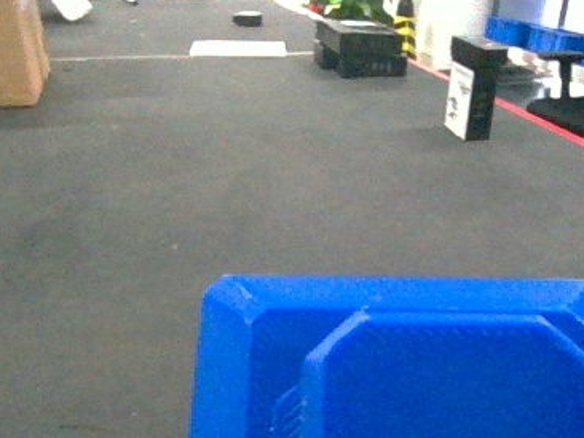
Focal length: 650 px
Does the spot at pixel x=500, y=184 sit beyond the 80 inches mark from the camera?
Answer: No
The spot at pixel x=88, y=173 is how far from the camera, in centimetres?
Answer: The spot at pixel x=88, y=173 sits about 81.1 centimetres away.
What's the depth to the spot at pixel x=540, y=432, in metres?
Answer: The depth is 0.061 metres.
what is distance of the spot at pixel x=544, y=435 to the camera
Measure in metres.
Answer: About 0.061 metres from the camera.
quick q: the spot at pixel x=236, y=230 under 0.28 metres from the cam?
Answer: No
